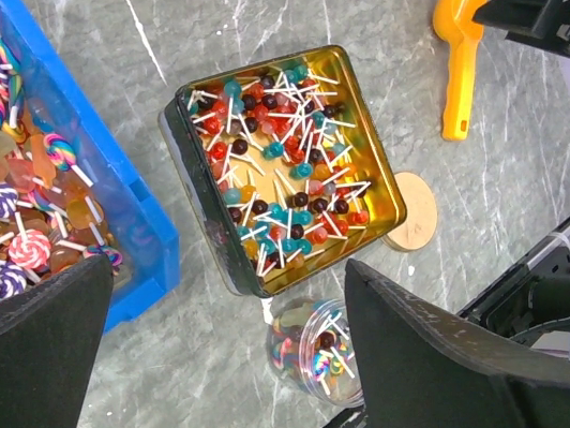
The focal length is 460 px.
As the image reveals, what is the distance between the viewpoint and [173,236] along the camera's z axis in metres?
0.25

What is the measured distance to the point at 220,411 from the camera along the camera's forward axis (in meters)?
0.37

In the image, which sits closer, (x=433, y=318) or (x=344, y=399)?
(x=433, y=318)

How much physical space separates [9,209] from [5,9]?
119 millimetres

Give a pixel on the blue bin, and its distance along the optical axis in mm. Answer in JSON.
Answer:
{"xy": [150, 238], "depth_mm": 261}

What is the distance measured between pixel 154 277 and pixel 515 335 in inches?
18.04

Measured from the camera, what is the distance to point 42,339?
0.312 ft

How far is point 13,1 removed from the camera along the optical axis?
22.3cm

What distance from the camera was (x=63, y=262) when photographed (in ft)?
0.95

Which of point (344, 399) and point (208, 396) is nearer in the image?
point (208, 396)

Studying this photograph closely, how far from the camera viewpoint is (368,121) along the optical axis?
42.8cm

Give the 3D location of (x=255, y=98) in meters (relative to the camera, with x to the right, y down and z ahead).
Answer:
(-0.027, -0.103, 0.410)

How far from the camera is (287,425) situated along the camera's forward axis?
1.316 feet

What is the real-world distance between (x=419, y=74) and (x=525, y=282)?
0.28 m

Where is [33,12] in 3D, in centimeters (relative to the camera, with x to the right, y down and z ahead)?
(-18.8, -15.1, 32.9)

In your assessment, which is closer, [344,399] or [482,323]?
[344,399]

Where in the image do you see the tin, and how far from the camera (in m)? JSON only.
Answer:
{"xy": [388, 195], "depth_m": 0.436}

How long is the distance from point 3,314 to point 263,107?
342 mm

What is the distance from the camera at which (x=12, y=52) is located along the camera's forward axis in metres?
0.24
